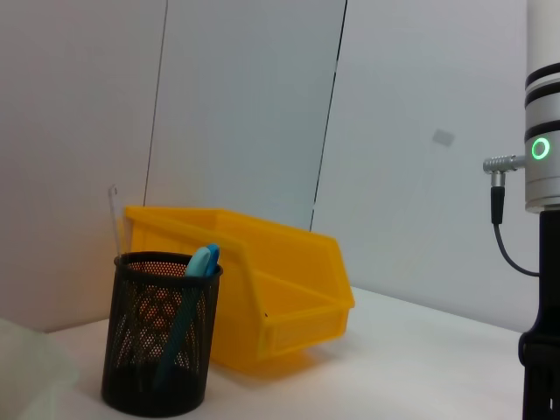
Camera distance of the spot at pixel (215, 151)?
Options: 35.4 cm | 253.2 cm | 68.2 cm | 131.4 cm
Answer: 68.2 cm
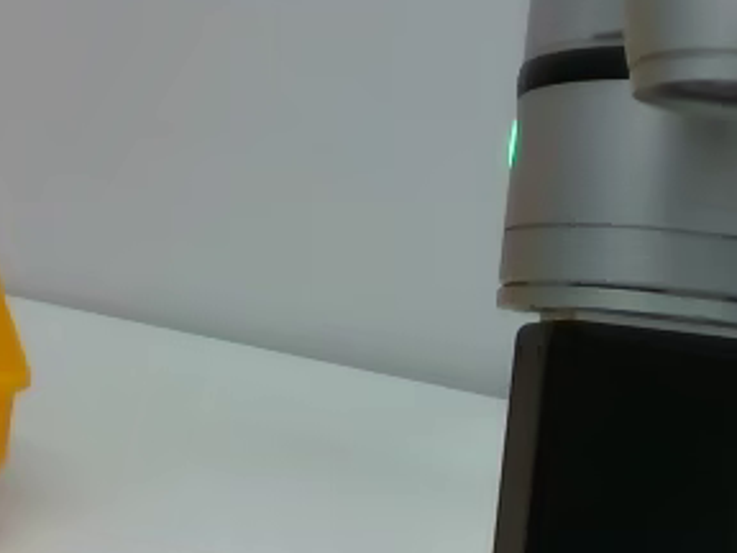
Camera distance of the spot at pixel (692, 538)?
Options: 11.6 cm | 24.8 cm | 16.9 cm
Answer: 24.8 cm
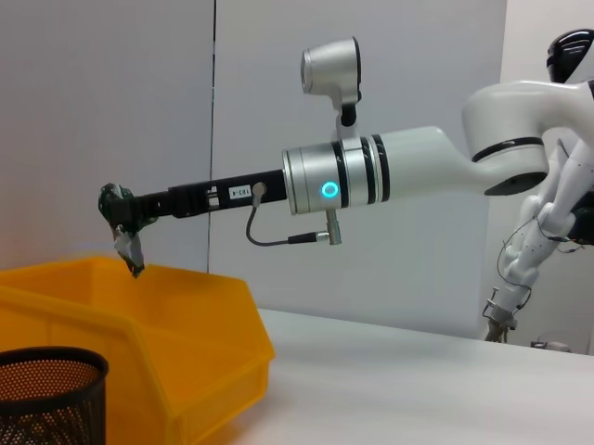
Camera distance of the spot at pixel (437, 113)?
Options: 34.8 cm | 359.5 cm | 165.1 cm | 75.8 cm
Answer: 75.8 cm
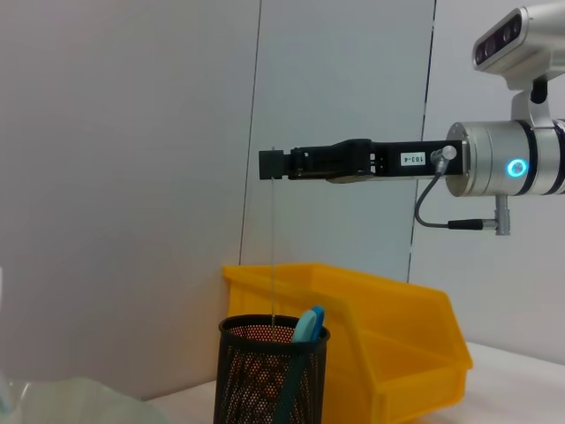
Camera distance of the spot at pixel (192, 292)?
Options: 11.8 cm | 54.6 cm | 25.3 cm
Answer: 54.6 cm
